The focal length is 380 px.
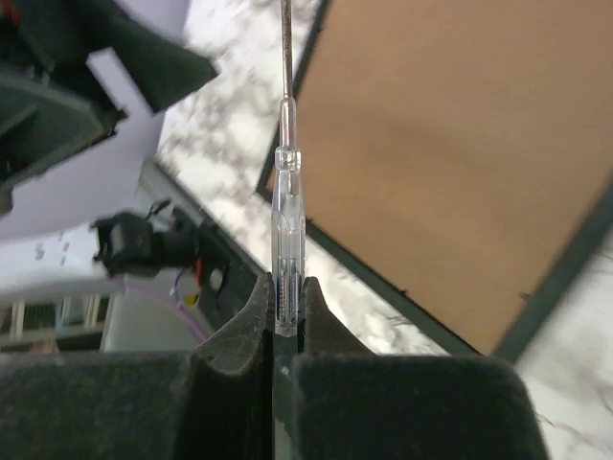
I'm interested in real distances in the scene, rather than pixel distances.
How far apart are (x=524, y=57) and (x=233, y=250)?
40.8cm

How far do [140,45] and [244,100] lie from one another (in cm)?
28.4

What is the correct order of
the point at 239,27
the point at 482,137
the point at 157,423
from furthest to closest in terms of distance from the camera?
the point at 239,27 > the point at 482,137 > the point at 157,423

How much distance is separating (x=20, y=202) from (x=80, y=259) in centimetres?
31.7

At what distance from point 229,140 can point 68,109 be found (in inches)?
15.29

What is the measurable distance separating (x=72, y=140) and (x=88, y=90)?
0.105 metres

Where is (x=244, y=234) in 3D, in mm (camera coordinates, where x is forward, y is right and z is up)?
(519, -89, -2)

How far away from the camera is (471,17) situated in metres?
0.293

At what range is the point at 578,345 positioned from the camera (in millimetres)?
243

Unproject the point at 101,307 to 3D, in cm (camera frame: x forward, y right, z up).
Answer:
(232.6, -130.3, -46.5)

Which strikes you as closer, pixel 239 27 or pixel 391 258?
pixel 391 258

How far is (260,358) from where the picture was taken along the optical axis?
0.079 meters

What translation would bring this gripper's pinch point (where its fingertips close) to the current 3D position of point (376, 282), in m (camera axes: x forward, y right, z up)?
(0.200, 0.068, -0.027)

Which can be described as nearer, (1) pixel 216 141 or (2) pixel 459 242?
(2) pixel 459 242

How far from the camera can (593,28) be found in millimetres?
239

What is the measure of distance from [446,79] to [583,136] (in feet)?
0.364

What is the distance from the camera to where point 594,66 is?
239mm

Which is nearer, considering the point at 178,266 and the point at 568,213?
the point at 568,213

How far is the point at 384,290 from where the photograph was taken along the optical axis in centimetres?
34.4

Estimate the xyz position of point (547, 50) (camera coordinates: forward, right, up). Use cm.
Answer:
(25.7, 16.5, 12.6)

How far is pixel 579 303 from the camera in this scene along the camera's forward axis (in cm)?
24.4

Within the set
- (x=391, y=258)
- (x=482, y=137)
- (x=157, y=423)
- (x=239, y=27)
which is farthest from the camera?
(x=239, y=27)

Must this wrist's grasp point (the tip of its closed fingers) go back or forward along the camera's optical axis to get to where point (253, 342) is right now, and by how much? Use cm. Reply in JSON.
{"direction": "back", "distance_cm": 6.8}

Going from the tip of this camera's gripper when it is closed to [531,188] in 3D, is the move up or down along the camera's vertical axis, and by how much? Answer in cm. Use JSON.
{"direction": "up", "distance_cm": 5.1}

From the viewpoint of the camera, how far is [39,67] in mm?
238

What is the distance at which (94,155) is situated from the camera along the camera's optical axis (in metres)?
0.722

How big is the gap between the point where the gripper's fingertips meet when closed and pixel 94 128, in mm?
116
